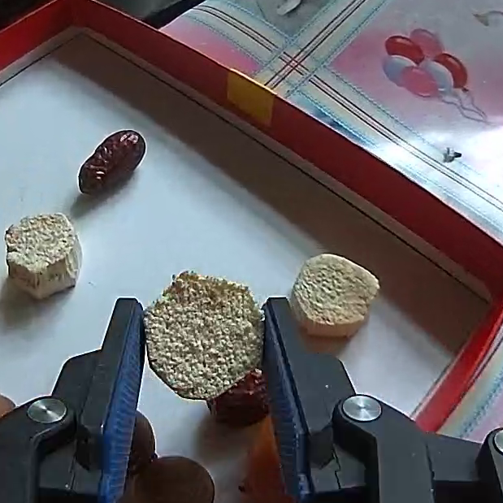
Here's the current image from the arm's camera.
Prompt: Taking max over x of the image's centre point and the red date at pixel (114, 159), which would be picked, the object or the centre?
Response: The centre.

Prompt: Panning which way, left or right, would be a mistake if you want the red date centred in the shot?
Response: Right.

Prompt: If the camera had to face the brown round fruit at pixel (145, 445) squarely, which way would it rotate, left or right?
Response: Left.

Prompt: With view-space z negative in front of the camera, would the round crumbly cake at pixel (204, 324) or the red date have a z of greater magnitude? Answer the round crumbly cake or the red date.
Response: The red date.

